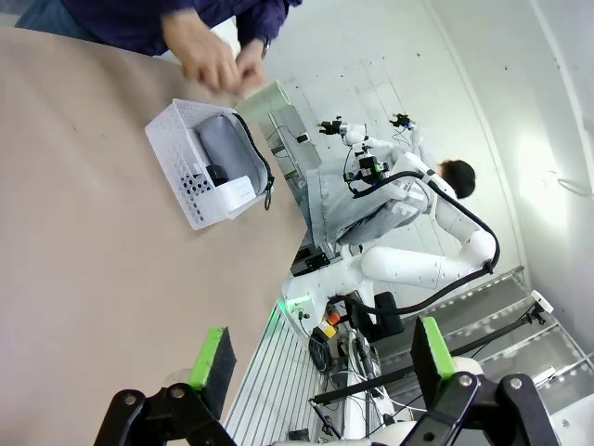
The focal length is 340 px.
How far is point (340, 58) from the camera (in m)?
2.777
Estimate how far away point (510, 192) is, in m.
2.701
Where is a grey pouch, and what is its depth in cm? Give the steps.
Pixel: (224, 134)
Edge pixels: (224, 171), (258, 151)
Size in pixels = √((258 - 224)² + (171 - 151)²) = 39 px
True size ≈ 8.4 cm
Depth = focal length × true size / size in pixels = 340 × 8.4 / 39 = 73.2 cm
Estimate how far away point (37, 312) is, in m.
0.229
